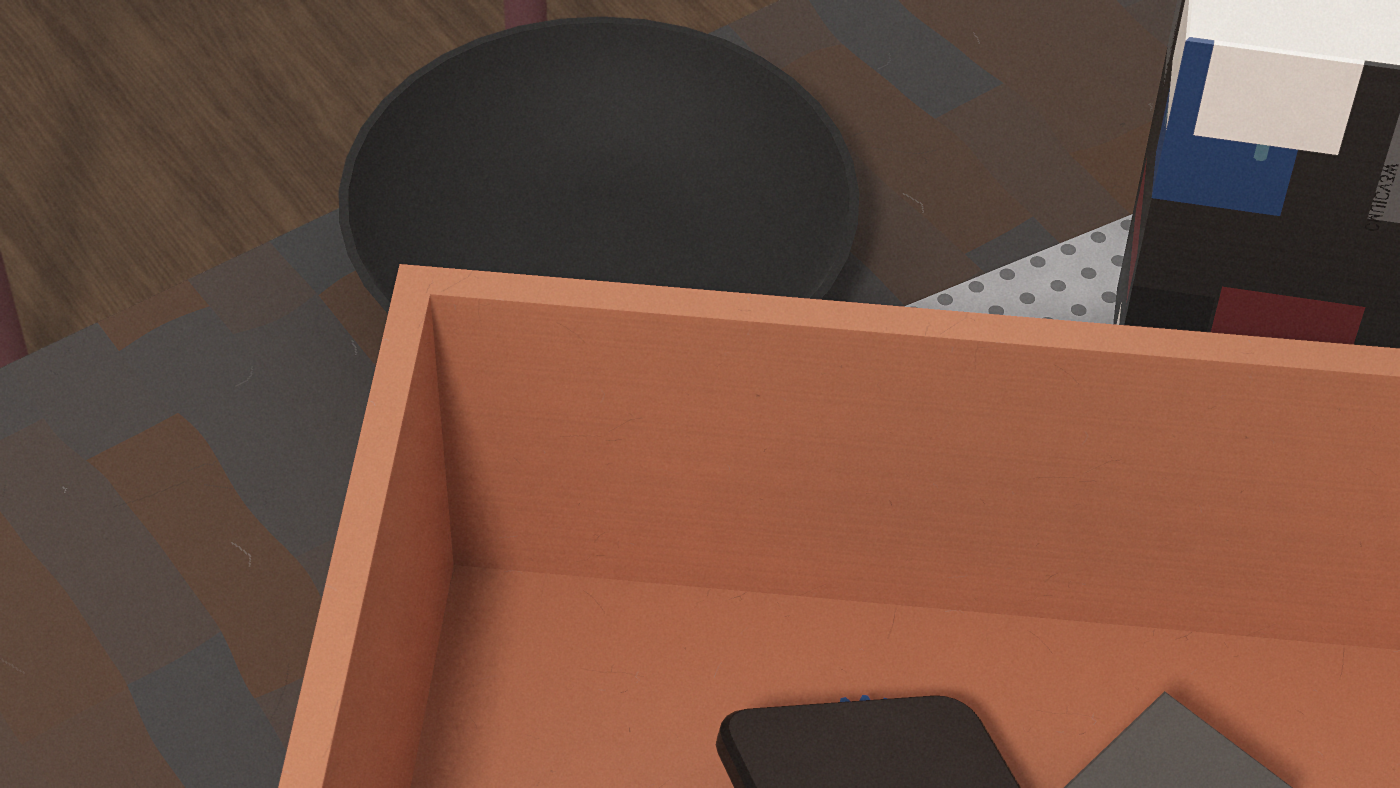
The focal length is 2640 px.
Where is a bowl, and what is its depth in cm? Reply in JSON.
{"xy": [602, 165], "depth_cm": 87.0}
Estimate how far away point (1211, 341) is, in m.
0.672
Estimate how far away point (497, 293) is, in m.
0.677
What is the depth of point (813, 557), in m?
0.747
